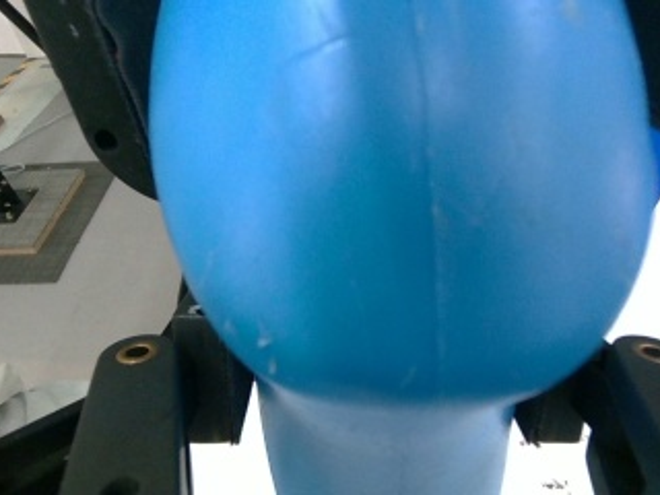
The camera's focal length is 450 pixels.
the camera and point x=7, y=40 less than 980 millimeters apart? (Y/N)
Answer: N
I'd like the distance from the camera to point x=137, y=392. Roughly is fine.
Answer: about 64 millimeters
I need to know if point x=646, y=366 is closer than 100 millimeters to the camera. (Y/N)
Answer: Y
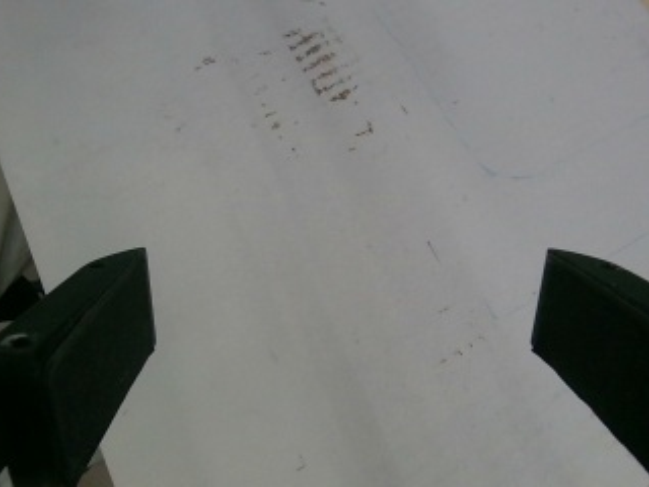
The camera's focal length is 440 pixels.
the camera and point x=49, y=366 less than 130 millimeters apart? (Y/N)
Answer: Y
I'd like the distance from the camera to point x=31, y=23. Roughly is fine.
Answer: about 325 millimeters
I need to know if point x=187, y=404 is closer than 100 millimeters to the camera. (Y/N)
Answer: N
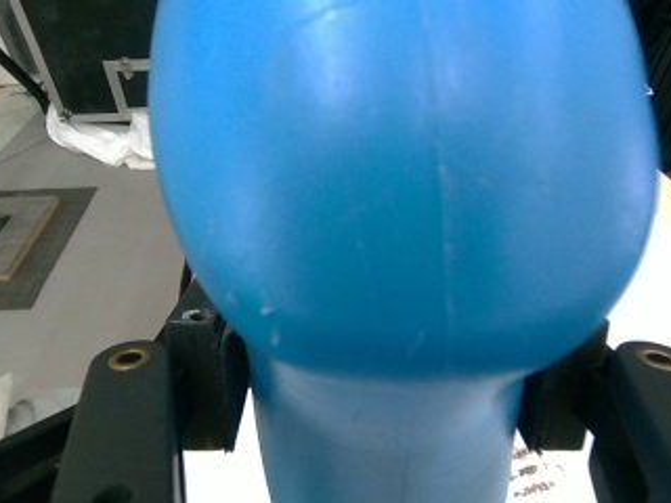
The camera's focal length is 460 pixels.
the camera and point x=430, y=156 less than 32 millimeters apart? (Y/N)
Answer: N
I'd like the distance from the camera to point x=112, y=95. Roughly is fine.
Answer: about 1780 millimeters
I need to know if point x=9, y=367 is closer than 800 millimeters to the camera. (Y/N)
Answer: N
